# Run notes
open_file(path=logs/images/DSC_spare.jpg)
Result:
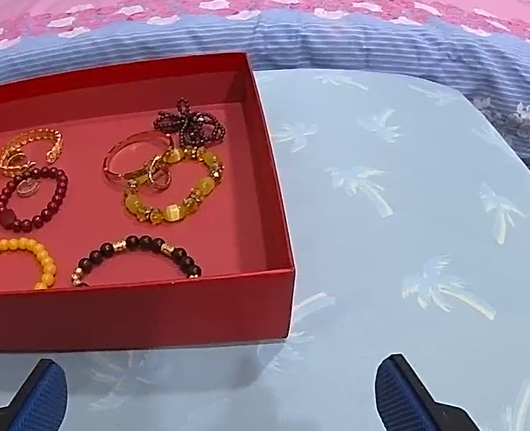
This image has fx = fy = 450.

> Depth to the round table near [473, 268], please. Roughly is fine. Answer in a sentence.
Its depth is about 10 inches.
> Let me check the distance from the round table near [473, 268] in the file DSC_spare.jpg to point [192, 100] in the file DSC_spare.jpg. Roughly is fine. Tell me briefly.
Just about 10 inches.
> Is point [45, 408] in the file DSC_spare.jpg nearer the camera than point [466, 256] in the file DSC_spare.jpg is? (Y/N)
Y
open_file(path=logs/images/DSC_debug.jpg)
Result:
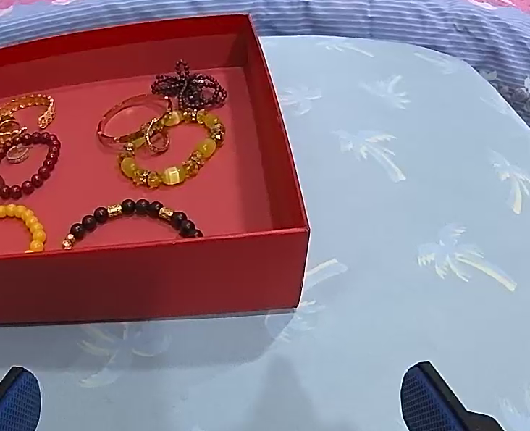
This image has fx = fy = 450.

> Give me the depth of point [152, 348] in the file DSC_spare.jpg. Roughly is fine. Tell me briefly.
Roughly 8 inches from the viewpoint.
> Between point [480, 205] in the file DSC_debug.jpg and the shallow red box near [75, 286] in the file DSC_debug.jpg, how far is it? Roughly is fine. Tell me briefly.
About 9 inches, straight-line.
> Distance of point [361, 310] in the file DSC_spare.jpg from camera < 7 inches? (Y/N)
N
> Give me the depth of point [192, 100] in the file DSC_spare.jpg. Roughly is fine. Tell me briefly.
15 inches from the camera.
